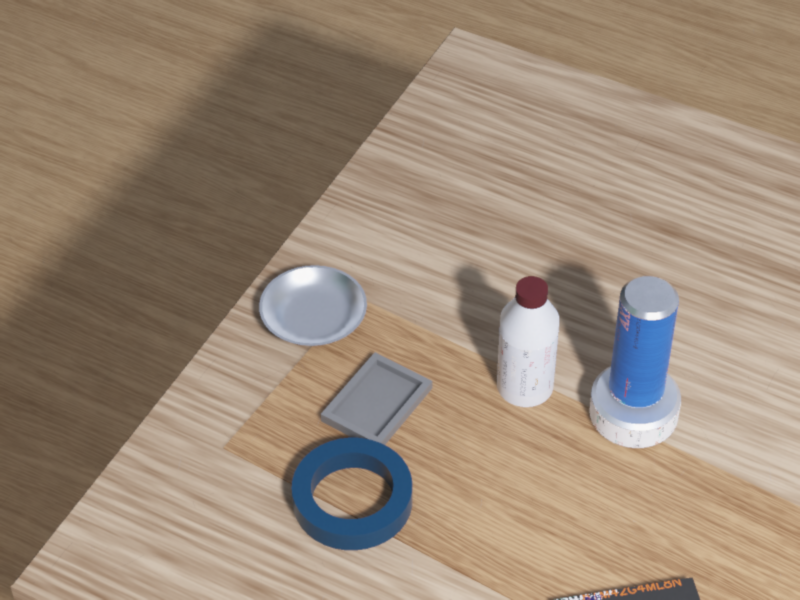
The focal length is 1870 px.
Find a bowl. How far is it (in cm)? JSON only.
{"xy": [313, 305], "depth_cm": 189.5}
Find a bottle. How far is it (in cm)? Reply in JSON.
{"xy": [527, 345], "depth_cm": 174.3}
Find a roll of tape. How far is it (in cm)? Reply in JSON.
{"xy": [360, 528], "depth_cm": 168.6}
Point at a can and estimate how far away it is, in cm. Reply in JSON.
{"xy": [643, 341], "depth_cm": 168.8}
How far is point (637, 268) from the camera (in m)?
1.936
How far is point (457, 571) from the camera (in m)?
1.686
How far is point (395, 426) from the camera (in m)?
1.783
